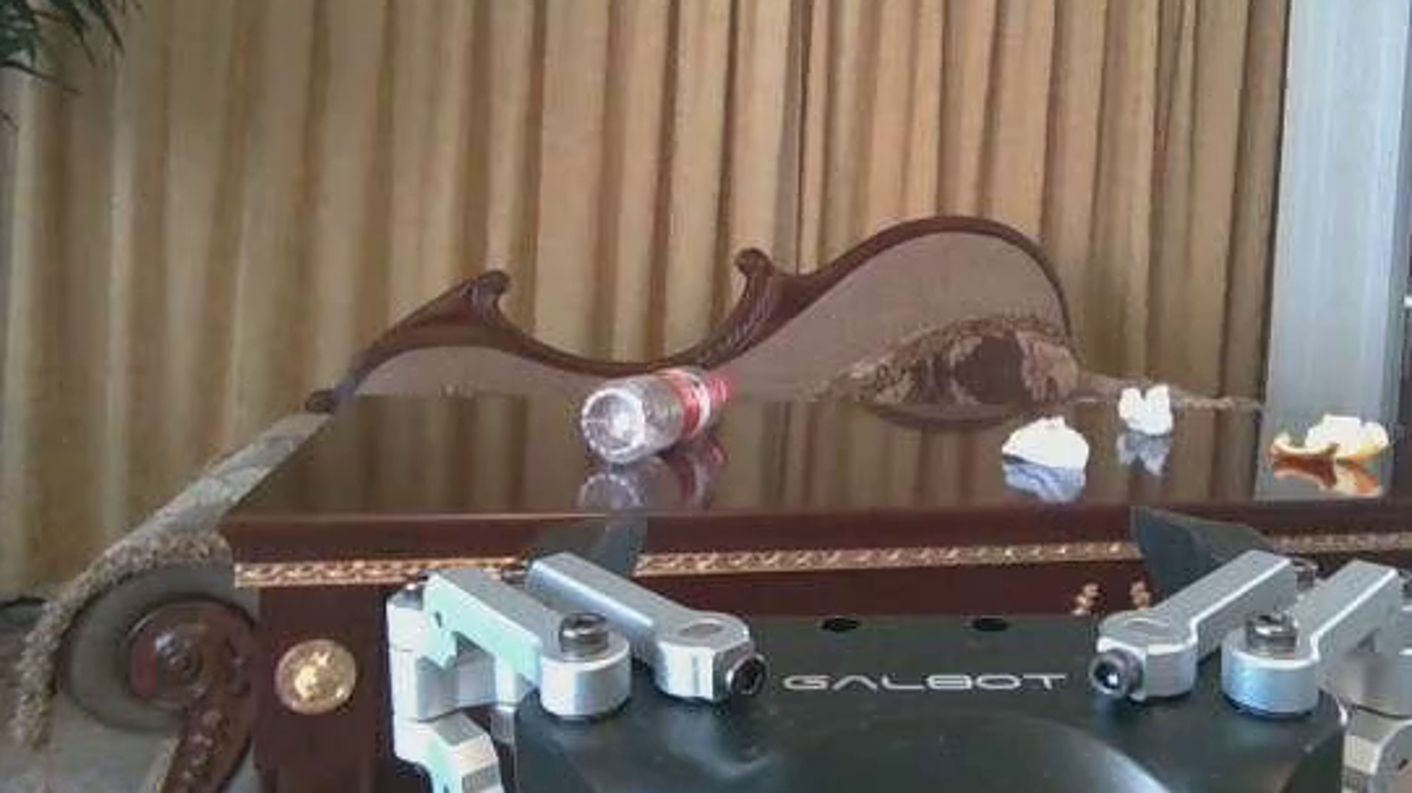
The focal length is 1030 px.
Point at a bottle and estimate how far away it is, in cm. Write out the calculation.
Position in the image: (635, 418)
Edges: (646, 378), (664, 446)
Apparent size = sqrt((664 - 646)^2 + (446 - 378)^2) = 70 px
Physical size ≈ 5.4 cm
Depth = focal length * physical size / apparent size = 1030 * 5.4 / 70 = 79.5 cm
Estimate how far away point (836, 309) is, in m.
2.356
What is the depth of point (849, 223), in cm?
298.7
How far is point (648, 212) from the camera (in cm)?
276.6
